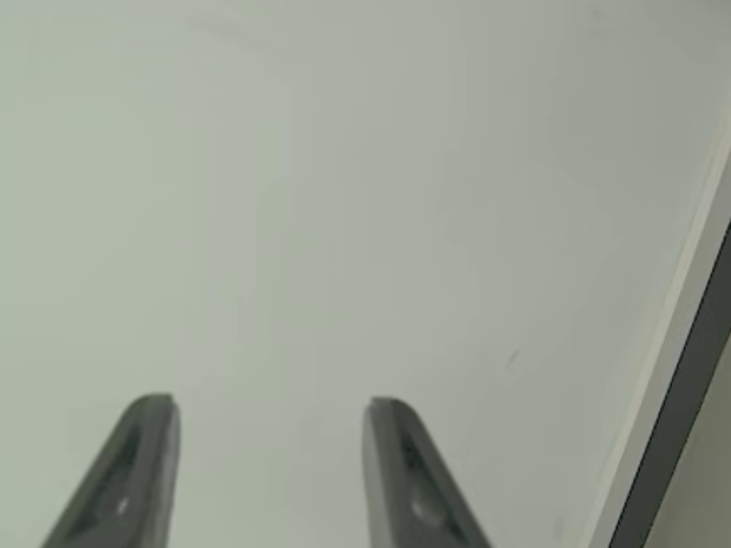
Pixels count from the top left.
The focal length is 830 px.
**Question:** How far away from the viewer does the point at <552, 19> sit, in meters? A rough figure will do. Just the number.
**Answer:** 0.63

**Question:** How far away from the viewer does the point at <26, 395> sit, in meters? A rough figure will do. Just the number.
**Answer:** 0.67

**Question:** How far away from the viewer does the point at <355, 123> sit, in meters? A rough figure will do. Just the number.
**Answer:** 0.63

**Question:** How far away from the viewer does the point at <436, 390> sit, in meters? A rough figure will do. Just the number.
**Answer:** 0.74

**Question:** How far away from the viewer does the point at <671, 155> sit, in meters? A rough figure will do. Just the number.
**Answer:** 0.69

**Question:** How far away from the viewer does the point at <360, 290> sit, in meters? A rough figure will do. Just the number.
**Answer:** 0.69

